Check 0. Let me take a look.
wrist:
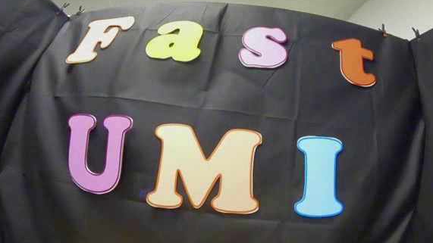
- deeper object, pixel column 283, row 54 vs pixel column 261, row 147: pixel column 283, row 54
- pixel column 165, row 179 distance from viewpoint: 76.9 centimeters
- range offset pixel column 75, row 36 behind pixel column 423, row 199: 40.2 centimeters
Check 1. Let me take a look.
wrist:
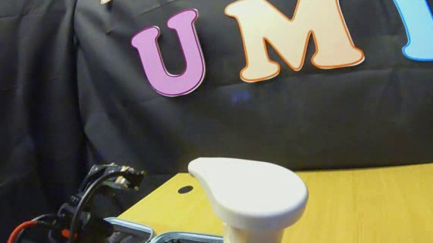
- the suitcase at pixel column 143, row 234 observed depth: 48.0 centimeters
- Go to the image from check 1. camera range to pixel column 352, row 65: 60.7 centimeters
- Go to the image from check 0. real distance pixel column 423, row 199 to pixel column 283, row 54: 92.0 centimeters
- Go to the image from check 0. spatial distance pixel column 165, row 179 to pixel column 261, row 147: 34.7 centimeters
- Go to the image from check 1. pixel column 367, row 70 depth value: 59.0 centimeters
